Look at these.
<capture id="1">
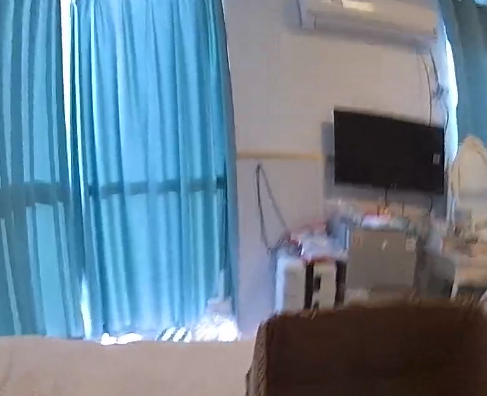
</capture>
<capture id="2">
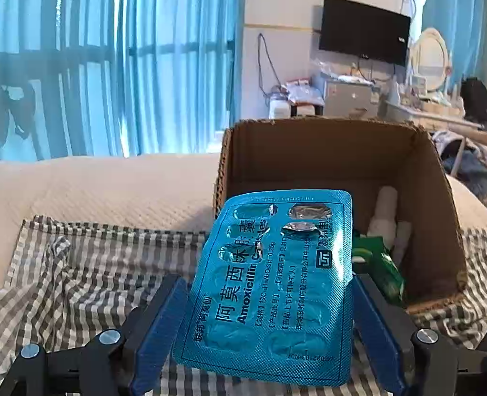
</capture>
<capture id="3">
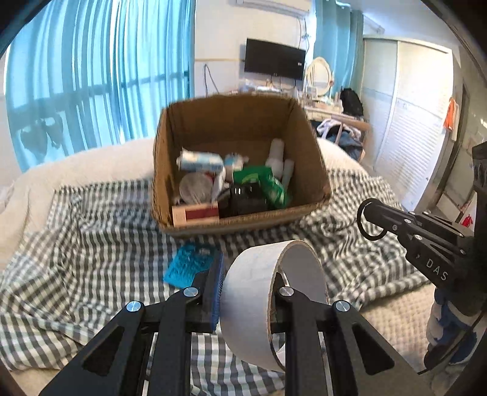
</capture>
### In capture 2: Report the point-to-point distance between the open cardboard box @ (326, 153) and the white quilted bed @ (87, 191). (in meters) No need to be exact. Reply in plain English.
The straight-line distance between the open cardboard box @ (326, 153) and the white quilted bed @ (87, 191) is 0.4 m.

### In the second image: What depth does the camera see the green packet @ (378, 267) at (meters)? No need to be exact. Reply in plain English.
Relative to the camera, the green packet @ (378, 267) sits at a depth of 0.3 m.

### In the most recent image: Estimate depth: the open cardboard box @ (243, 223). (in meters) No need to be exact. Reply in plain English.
Relative to the camera, the open cardboard box @ (243, 223) sits at a depth of 0.3 m.

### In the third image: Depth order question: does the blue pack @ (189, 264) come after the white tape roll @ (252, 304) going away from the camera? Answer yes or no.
Yes

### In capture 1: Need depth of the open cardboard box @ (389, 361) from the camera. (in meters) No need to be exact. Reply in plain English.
The range from the camera to the open cardboard box @ (389, 361) is 0.4 m.

